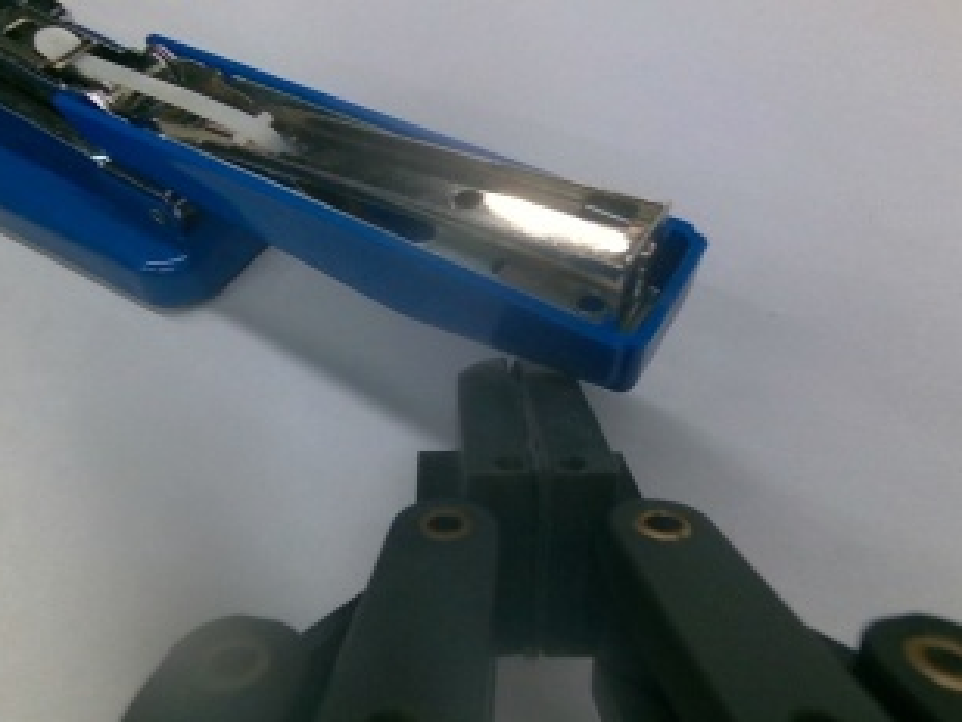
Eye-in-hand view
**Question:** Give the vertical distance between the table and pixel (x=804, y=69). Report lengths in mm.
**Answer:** 0mm

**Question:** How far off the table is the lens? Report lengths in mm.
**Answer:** 106mm

